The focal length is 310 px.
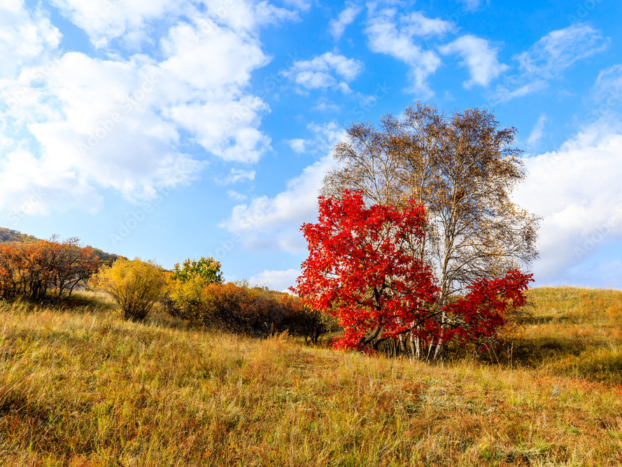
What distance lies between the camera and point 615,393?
7253mm

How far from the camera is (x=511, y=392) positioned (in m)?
6.06

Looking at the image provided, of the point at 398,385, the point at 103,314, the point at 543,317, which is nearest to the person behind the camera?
the point at 398,385

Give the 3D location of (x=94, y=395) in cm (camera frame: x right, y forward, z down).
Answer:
(-320, 447, 240)

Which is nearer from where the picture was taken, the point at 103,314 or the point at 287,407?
the point at 287,407

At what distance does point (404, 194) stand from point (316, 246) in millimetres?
5269

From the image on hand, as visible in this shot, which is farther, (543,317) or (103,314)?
(543,317)

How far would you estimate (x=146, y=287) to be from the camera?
18.3 metres

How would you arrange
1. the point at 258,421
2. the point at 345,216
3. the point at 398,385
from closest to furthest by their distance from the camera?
the point at 258,421 → the point at 398,385 → the point at 345,216

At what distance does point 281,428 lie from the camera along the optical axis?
4.02 metres

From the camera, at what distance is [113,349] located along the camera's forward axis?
6996 millimetres

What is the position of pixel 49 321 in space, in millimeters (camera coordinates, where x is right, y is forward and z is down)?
(-7323, 8431, 2452)

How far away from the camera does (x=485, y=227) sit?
42.8 feet

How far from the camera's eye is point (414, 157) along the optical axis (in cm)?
1403

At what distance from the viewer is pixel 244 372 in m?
6.25

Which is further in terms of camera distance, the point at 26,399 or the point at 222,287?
the point at 222,287

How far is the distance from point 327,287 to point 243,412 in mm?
5999

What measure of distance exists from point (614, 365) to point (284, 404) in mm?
15424

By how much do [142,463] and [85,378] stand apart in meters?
2.84

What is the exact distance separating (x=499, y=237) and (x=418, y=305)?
5.27 meters

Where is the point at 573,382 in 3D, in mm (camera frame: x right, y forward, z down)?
(6637, 7987, 3779)

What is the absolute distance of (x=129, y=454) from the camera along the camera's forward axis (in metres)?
3.31

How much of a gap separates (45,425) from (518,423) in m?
6.54
